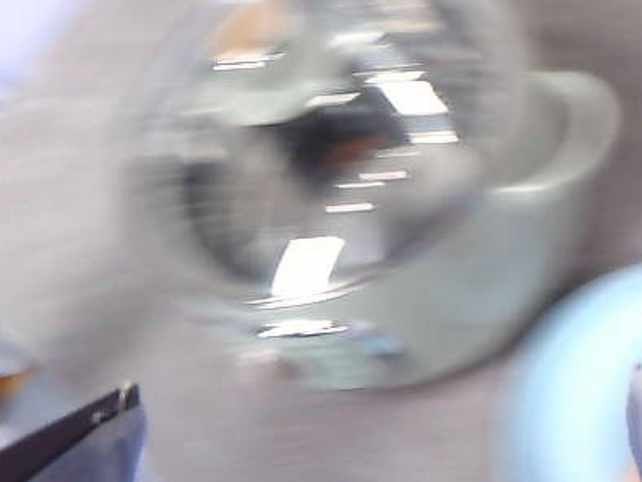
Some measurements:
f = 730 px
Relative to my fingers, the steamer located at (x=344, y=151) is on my left.
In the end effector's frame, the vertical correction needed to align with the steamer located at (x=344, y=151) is 0.038 m down.
